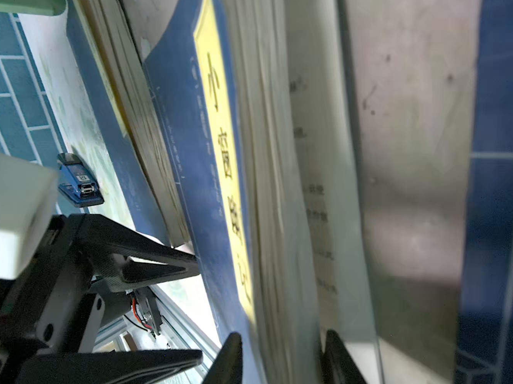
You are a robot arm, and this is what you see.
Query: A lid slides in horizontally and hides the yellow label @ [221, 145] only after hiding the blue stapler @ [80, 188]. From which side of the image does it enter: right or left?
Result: left
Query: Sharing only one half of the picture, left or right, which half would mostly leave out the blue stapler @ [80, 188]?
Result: right
